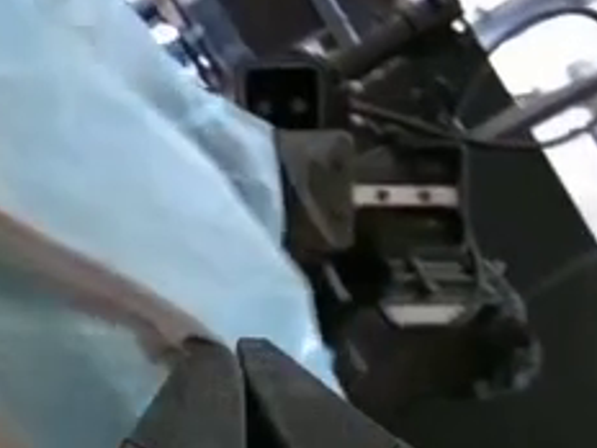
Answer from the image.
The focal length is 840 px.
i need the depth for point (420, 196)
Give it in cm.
43.5cm.
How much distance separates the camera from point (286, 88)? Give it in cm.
46.2cm.
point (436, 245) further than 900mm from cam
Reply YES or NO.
NO.
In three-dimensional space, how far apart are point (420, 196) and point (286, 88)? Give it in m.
0.094m.
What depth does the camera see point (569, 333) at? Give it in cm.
252.0cm.
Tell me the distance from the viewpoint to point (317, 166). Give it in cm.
40.8cm.
